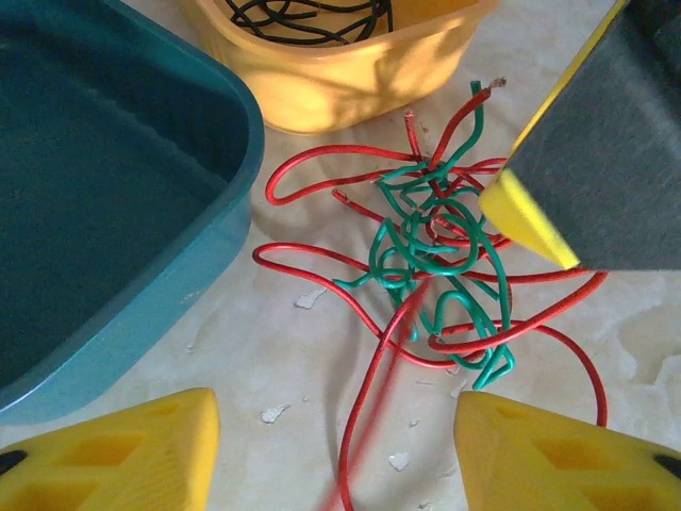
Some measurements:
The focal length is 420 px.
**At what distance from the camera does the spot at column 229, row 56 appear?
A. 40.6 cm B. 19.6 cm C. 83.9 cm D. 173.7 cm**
B

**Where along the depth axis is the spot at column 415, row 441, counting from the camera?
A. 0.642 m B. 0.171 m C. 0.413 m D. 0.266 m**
B

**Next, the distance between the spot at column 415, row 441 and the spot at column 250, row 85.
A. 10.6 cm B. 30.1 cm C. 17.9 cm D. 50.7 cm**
C

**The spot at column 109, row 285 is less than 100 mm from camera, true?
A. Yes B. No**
B

